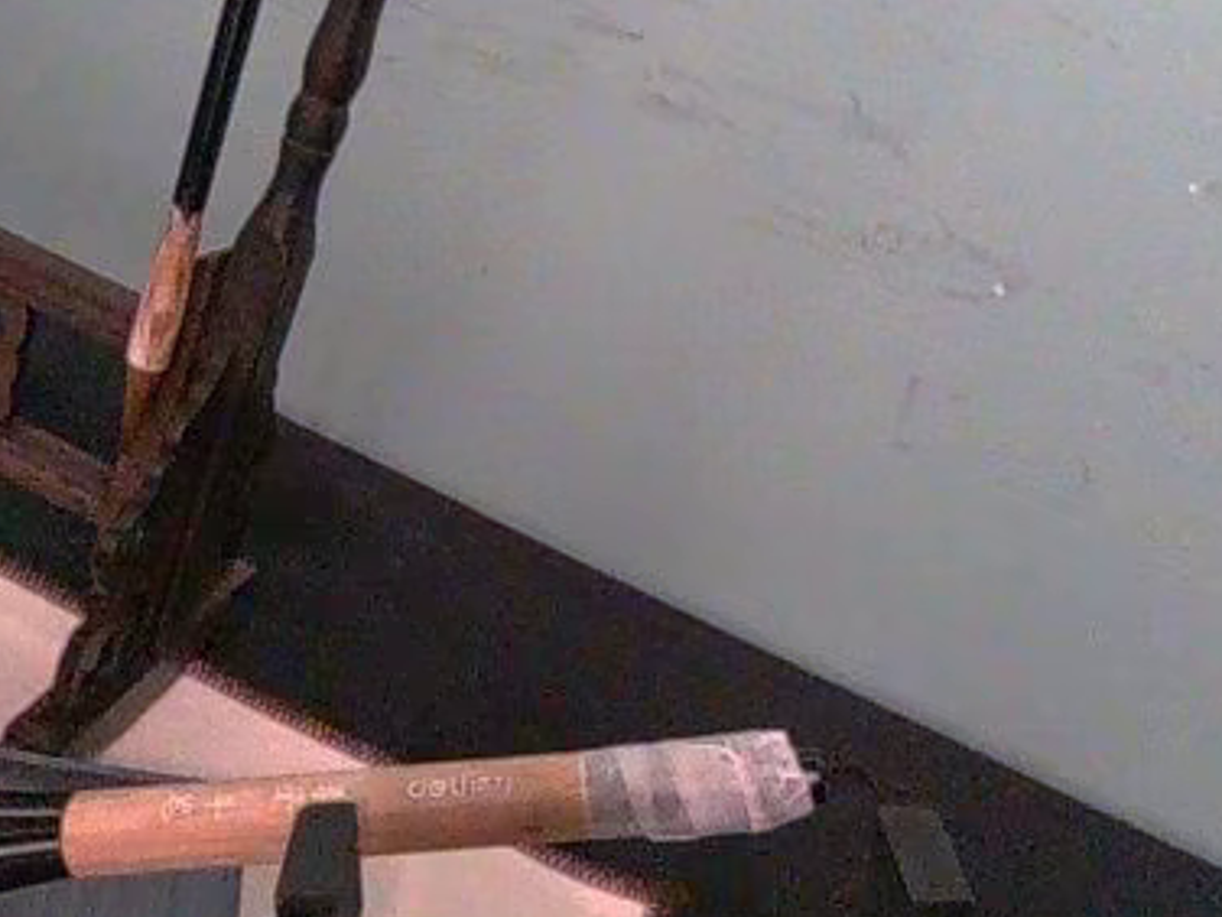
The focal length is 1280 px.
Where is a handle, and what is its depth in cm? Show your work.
Location: (690, 788)
Opposite edges: (59, 843), (810, 777)
Apparent size = sqrt((810 - 59)^2 + (843 - 777)^2) = 754 px
True size ≈ 11.2 cm
Distance from the camera = focal length * true size / apparent size = 1280 * 11.2 / 754 = 19.0 cm
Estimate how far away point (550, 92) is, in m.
0.428
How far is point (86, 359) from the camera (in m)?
0.310
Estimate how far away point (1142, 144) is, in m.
0.385
